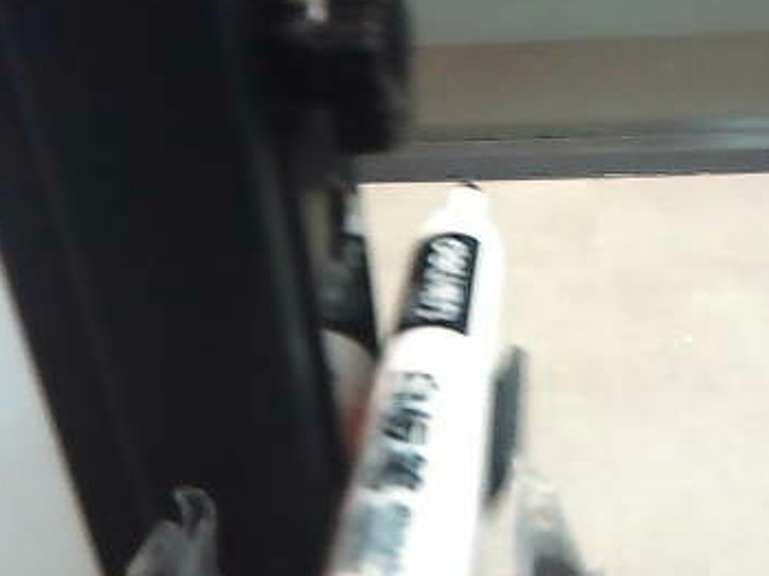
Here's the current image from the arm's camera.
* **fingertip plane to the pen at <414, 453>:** 0.011 meters.
